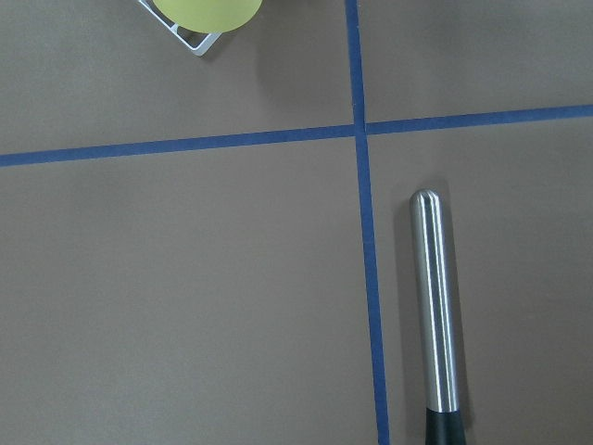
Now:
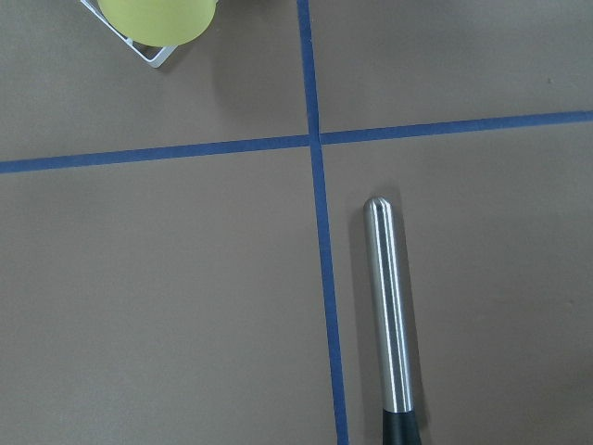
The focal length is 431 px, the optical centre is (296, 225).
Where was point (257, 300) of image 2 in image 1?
[298, 293]
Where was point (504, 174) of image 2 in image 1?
[560, 167]
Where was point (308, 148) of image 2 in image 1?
[353, 139]
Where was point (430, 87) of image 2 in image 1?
[482, 75]
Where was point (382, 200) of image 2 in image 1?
[430, 193]
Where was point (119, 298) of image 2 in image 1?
[161, 287]
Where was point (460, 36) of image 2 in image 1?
[515, 21]
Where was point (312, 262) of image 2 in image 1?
[355, 256]
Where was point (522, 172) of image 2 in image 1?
[579, 165]
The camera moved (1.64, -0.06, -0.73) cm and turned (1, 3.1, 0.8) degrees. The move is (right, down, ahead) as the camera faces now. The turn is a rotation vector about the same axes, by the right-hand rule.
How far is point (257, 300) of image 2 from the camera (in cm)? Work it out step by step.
Same point in image 1: (298, 293)
Lens distortion: small
With the camera's turn undone = (298, 293) rotated by (-1, -3.1, -0.8) degrees = (276, 301)
Parallax in x = 276 - 257 = 19 px
Pixels from centre = 276 - 296 = -20 px
Depth = (focal length · move right - pixels from centre · move ahead) / parallax = (431 · 1.64 - (-20) · (-0.73)) / 19 = (706.84 - 14.6) / 19 = 692.24 / 19 = 36.4 cm
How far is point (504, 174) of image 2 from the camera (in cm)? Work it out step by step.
Same point in image 1: (560, 167)
Lens distortion: small
With the camera's turn undone = (560, 167) rotated by (-1, -3.1, -0.8) degrees = (528, 173)
Parallax in x = 528 - 504 = 24 px
Pixels from centre = 528 - 296 = 232 px
Depth = (focal length · move right - pixels from centre · move ahead) / parallax = (431 · 1.64 - 232 · (-0.73)) / 24 = (706.84 - (-169.36)) / 24 = 876.2 / 24 = 36.5 cm
